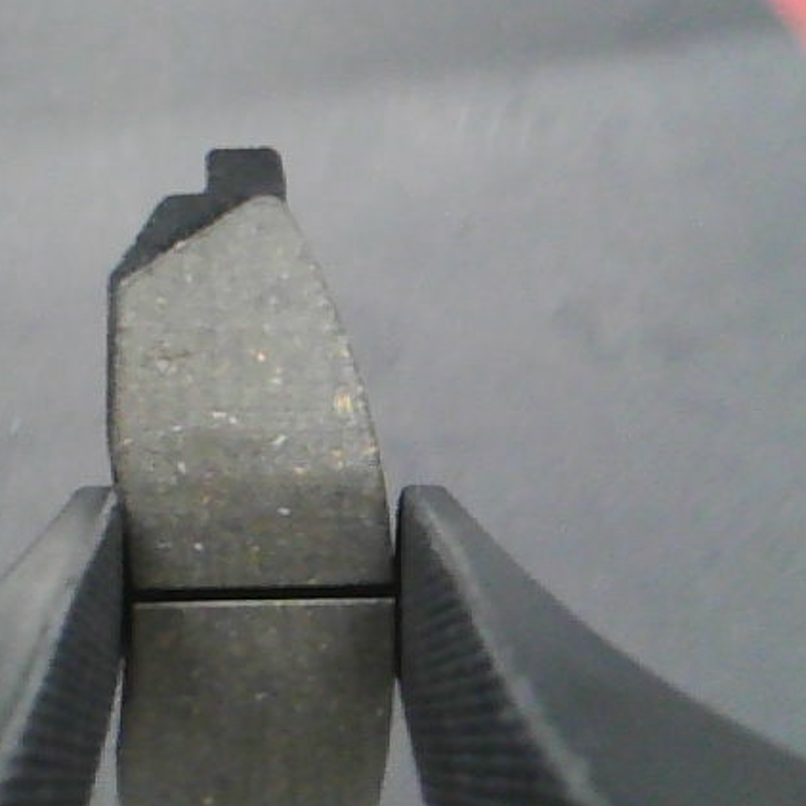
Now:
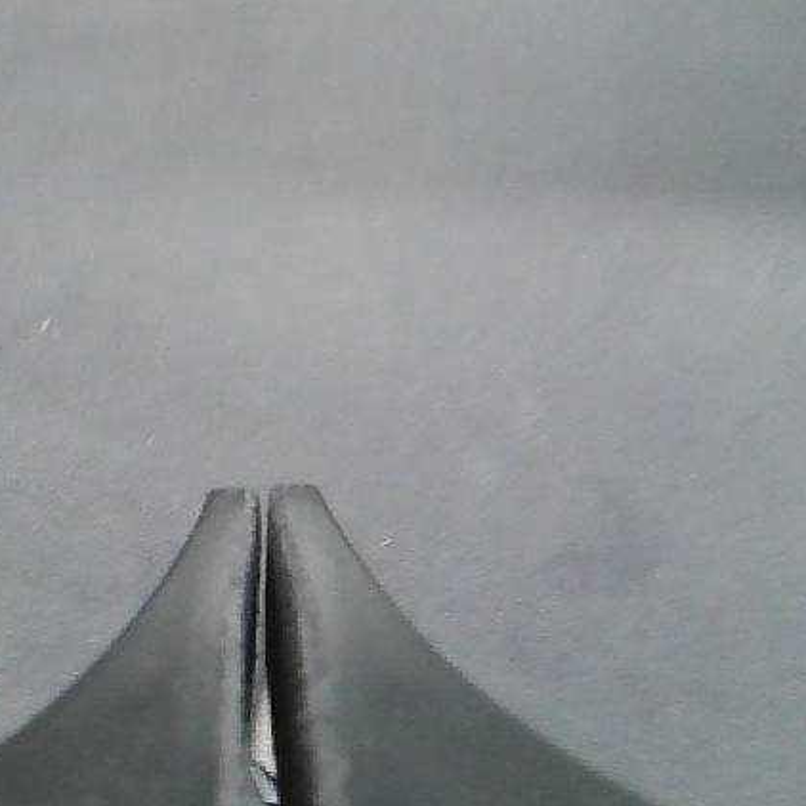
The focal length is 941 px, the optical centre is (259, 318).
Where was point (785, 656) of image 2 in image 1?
[515, 397]
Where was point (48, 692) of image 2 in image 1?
out of view
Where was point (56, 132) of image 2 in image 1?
out of view
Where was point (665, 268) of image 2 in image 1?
[381, 134]
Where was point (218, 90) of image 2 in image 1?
out of view
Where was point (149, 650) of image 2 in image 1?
on the gripper
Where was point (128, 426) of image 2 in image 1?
out of view
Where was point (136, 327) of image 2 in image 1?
out of view
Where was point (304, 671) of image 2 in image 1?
on the gripper
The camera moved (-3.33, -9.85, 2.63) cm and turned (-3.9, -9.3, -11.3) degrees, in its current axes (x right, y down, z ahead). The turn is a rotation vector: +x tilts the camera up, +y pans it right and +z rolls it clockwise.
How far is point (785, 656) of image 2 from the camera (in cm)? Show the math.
In image 1: (515, 397)
Lens distortion: small
With the camera's turn undone = (515, 397) rotated by (3.9, 9.3, 11.3) degrees = (670, 403)
Parallax in y = 403 - 656 = -253 px
Pixels from centre = 403 - 318 = 85 px
Depth = (focal length * move down - pixels from centre * move ahead) / parallax = (941 * (-9.85) - 85 * 2.63) / (-253) = (-9268.85 - 223.55) / (-253) = -9492.4 / (-253) = 37.5 cm
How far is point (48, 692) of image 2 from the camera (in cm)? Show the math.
In image 1: out of view, so can't triangulate
Estimated depth ~ 39.9 cm
